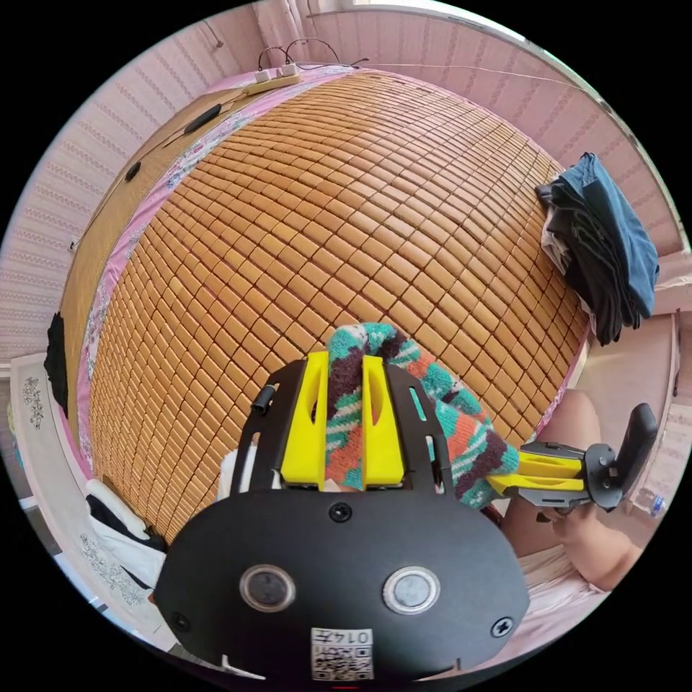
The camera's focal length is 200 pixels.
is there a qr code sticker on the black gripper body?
yes, there is
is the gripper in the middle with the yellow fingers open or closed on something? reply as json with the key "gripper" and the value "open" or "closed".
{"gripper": "closed"}
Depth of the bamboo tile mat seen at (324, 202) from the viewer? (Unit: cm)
23.2 cm
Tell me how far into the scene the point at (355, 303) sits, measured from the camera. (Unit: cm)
23.1 cm
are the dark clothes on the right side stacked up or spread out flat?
they're stacked up in a pile.
